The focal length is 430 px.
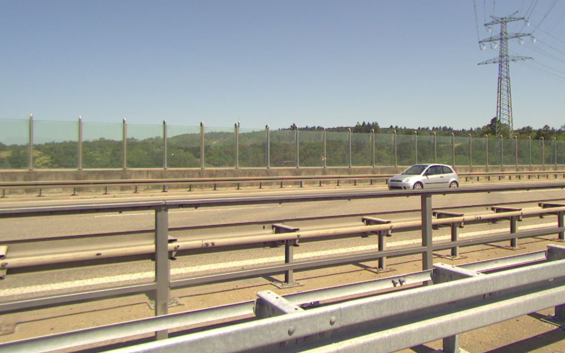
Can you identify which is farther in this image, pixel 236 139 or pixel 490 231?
pixel 236 139

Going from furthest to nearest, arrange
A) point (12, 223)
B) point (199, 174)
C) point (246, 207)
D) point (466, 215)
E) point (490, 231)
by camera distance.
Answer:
point (199, 174), point (246, 207), point (12, 223), point (490, 231), point (466, 215)

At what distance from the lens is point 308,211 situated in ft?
41.4

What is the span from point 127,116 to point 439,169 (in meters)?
16.0

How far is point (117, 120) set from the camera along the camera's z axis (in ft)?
72.7

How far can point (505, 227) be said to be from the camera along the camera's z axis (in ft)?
28.9

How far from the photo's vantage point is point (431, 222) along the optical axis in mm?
6304

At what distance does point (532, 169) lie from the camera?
36163 millimetres

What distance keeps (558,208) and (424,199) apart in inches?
318

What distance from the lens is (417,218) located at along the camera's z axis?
5.61 m

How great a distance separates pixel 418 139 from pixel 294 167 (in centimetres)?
1079

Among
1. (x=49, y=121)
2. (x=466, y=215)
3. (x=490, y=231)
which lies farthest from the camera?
(x=49, y=121)

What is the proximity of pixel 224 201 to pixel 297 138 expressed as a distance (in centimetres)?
1169

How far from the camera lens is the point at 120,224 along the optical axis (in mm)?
10433

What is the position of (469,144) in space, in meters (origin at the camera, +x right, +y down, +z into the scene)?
(15.25, -2.49, 34.27)

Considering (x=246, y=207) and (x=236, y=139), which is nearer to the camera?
(x=246, y=207)

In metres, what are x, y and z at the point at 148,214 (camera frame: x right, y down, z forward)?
(-3.64, 0.99, 12.21)

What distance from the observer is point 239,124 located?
25080mm

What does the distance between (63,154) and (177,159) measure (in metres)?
5.35

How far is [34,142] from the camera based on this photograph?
2050 centimetres

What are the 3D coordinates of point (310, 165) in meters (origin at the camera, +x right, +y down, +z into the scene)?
(1.77, -0.68, 27.25)

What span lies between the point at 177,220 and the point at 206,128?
13.7 metres

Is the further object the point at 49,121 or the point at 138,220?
the point at 49,121
